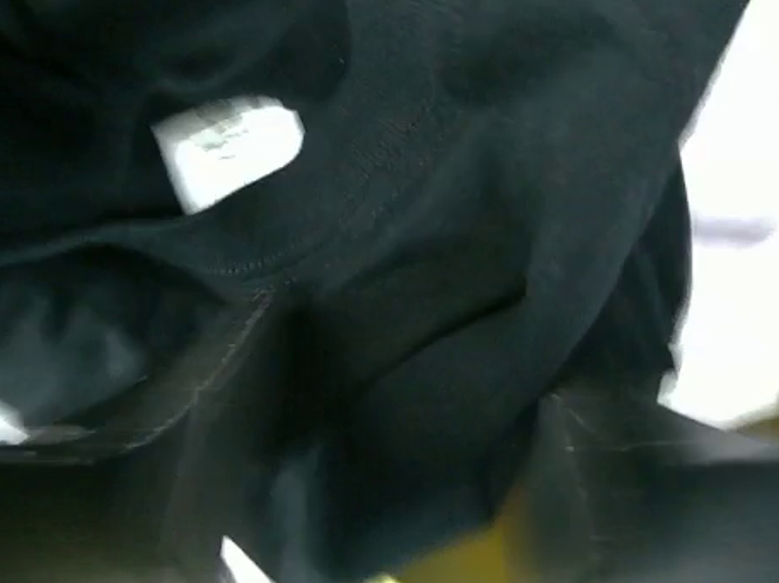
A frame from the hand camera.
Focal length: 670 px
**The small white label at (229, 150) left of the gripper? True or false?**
True.

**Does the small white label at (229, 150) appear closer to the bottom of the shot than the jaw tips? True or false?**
False.

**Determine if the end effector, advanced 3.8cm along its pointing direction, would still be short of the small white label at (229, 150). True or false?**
True.

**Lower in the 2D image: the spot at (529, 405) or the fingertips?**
The spot at (529, 405).

